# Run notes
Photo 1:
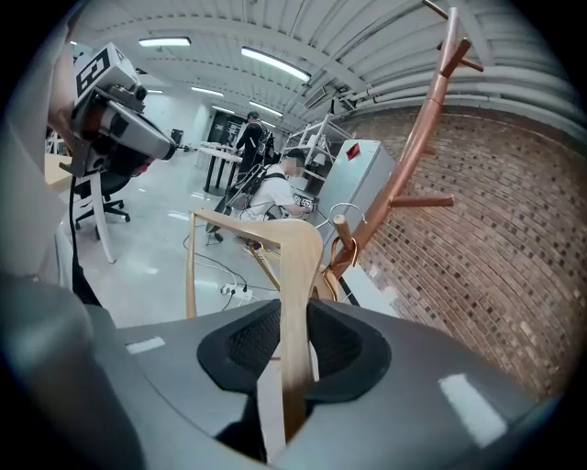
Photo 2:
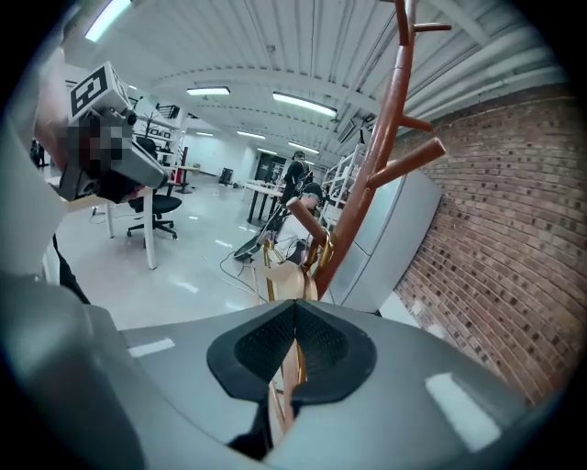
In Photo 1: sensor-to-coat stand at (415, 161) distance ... 16 cm.
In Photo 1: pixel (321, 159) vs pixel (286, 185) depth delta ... 104 cm.
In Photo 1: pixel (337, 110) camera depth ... 240 cm.
